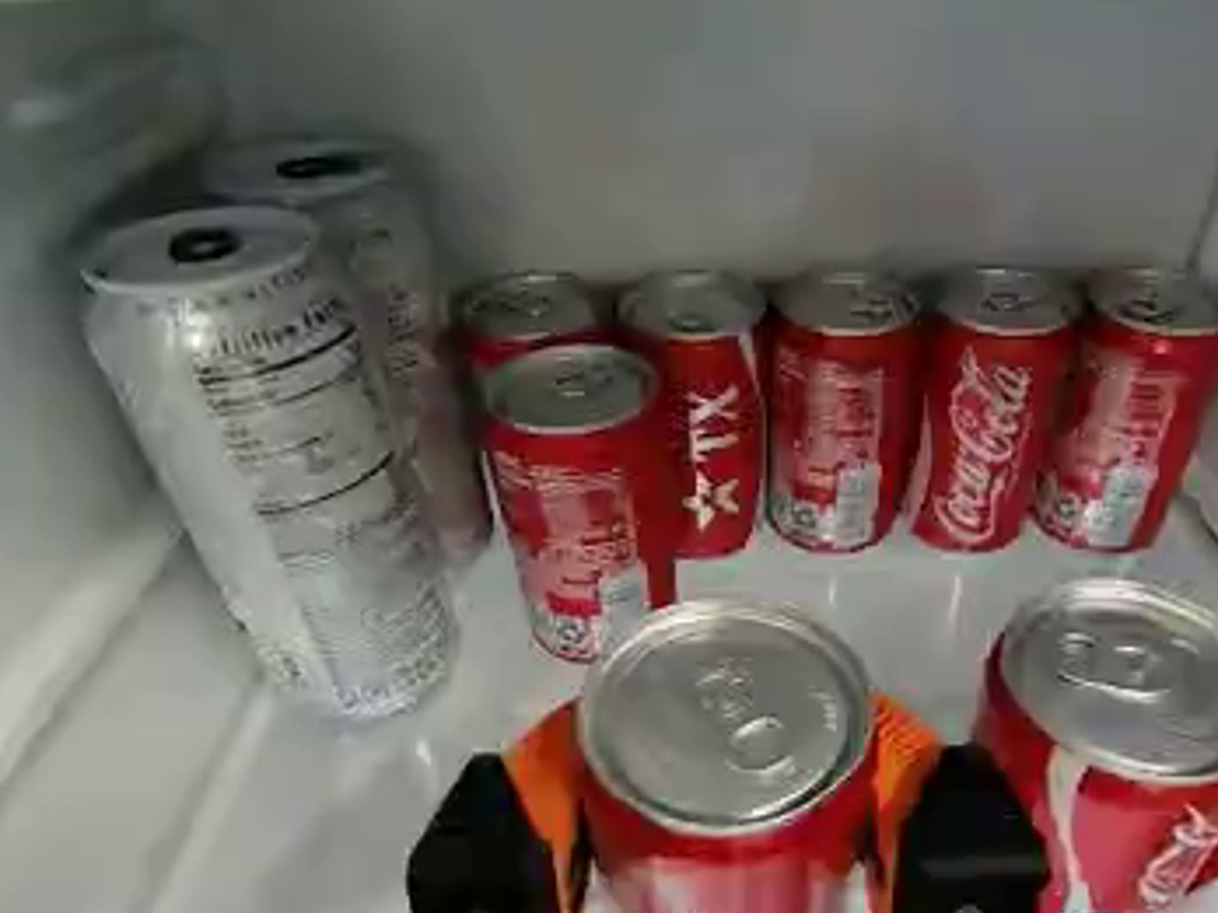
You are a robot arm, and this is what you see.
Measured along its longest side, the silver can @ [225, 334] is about 0.160 metres.
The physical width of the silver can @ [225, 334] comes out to 0.063 metres.
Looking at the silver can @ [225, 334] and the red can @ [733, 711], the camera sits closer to the red can.
